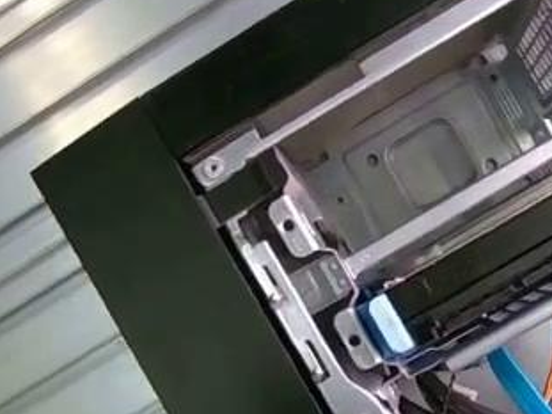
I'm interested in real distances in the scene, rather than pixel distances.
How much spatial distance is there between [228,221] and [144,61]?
0.213 m

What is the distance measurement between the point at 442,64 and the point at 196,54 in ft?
0.417

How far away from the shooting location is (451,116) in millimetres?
347

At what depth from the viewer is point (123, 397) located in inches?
14.48

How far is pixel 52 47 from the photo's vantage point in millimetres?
389

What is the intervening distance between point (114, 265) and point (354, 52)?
3.25 inches

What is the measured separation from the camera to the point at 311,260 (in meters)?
0.199

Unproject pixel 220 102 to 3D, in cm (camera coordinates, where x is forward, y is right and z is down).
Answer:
(18.6, -1.4, -2.6)

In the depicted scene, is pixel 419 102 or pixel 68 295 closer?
pixel 419 102

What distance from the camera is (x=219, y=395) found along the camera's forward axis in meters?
0.180

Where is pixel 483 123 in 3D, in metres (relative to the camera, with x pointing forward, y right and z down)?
(0.344, 0.102, -0.041)

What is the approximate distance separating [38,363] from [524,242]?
0.920 ft

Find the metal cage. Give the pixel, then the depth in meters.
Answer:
(426,155), 0.347 meters

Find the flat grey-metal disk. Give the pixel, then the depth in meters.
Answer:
(533,286), 0.200 meters

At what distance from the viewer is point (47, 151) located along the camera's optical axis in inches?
15.23

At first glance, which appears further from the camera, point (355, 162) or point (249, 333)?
point (355, 162)

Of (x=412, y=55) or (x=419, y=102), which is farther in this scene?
(x=419, y=102)

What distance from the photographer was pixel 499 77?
345mm

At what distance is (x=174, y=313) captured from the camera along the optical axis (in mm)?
184
